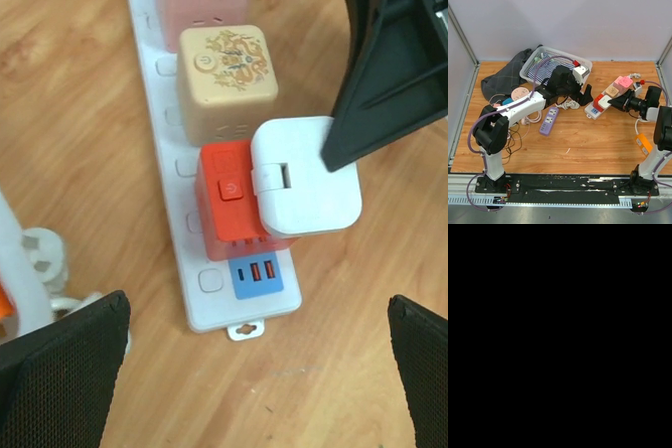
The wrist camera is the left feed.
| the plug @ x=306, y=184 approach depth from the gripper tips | 9.5 cm. |
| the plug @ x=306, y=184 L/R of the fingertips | Right. |
